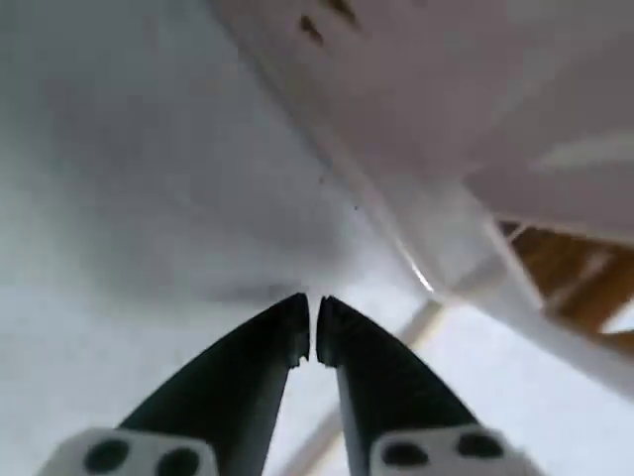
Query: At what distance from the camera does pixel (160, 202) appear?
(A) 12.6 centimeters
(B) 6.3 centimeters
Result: (A)
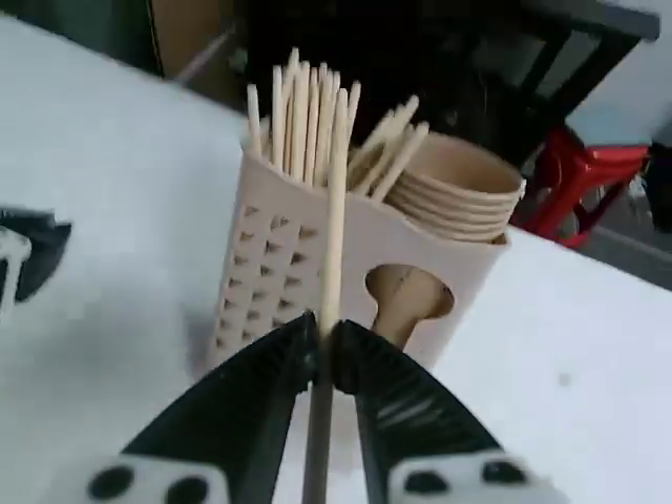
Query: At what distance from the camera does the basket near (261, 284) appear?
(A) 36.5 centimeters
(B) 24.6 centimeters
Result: (B)
